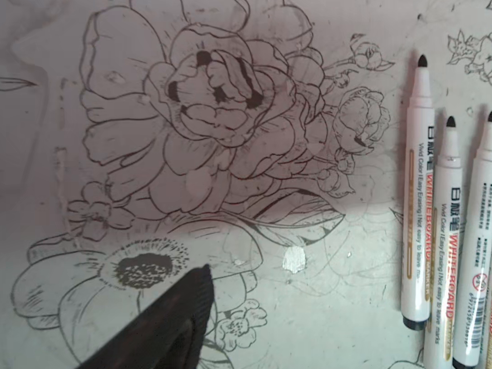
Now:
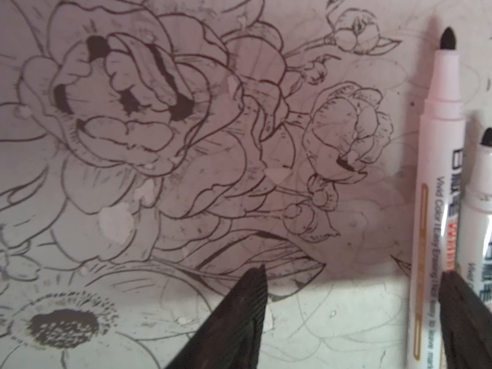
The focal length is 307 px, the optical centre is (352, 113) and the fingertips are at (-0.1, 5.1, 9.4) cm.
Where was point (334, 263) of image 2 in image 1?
[351, 214]
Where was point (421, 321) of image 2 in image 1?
[412, 248]
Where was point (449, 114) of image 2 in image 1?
[425, 104]
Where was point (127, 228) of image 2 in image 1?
[206, 186]
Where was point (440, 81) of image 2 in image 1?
[418, 85]
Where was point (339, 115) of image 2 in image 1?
[356, 108]
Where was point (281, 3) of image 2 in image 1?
[323, 37]
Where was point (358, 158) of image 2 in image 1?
[368, 137]
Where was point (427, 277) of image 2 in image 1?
[415, 213]
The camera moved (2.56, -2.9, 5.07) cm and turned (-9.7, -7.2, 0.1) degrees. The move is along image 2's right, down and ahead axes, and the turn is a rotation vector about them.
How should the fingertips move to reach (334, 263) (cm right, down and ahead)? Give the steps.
Match in image 1: (351, 214)
Lens distortion: small
Without the rotation = (351, 214) rotated by (9.7, 7.2, -0.1) degrees = (389, 159)
Parallax in y = 159 - 263 = -104 px
Pixels from centre = 159 - 113 = 46 px
Depth = (focal length · move down - pixels from centre · move ahead) / parallax = (307 · (-2.9) - 46 · 5.07) / (-104) = (-890.3 - 233.22) / (-104) = -1123.52 / (-104) = 10.8 cm
Right of the camera ≈ -0.6 cm
Down from the camera ≈ 4.9 cm
From the fingertips = (right, down, depth) - fingertips = (-0.6, 4.9, 10.8) - (-0.1, 5.1, 9.4) = (-0.5, -0.2, 1.4) cm
If I closed now, would that point be between the fingertips? maybe
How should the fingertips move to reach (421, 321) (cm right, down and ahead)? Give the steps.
Match in image 1: (412, 248)
Lens distortion: small
Without the rotation = (412, 248) rotated by (9.7, 7.2, -0.1) degrees = (449, 193)
Parallax in y = 193 - 321 = -128 px
Pixels from centre = 193 - 113 = 80 px
Depth = (focal length · move down - pixels from centre · move ahead) / parallax = (307 · (-2.9) - 80 · 5.07) / (-128) = (-890.3 - 405.6) / (-128) = -1295.9 / (-128) = 10.1 cm
Right of the camera ≈ 2.3 cm
Down from the camera ≈ 6.4 cm
From the fingertips = (right, down, depth) - fingertips = (2.3, 6.4, 10.1) - (-0.1, 5.1, 9.4) = (2.4, 1.3, 0.7) cm
If I closed now, would that point be between the fingertips? maybe
